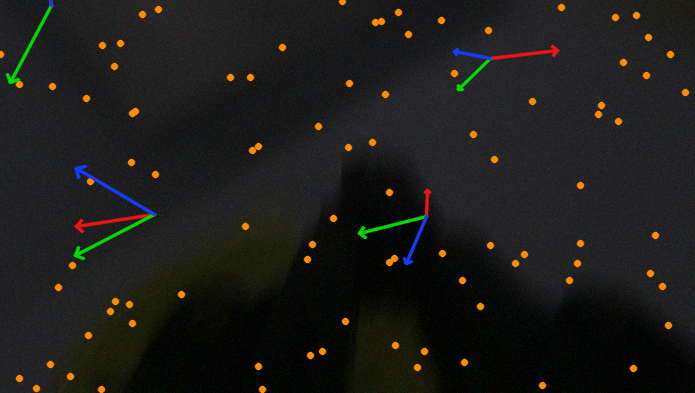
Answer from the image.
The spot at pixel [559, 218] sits 178 millimeters from the camera.
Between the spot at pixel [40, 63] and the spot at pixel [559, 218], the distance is 295 millimeters.
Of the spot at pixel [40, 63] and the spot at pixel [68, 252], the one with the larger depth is the spot at pixel [40, 63].
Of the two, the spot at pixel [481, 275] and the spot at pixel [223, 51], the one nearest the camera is the spot at pixel [481, 275].
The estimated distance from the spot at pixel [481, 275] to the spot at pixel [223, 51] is 188 millimeters.
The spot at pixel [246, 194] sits 175 millimeters from the camera.
